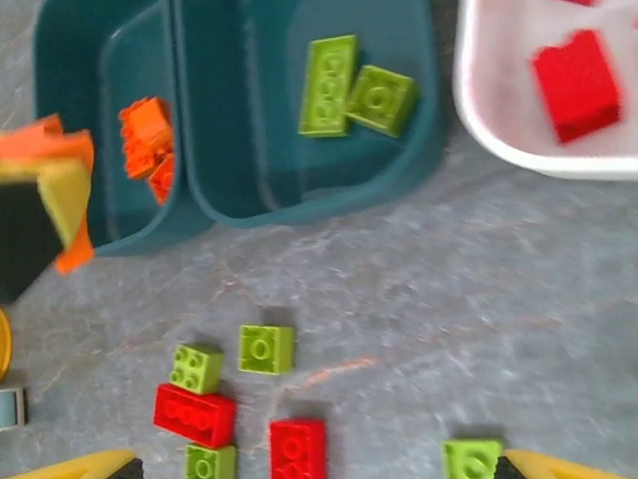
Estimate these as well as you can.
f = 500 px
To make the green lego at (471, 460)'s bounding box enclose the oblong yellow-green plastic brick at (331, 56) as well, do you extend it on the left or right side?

Left

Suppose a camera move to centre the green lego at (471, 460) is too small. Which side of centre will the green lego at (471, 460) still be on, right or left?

Right

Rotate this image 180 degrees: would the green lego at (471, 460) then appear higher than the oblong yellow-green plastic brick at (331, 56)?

Yes

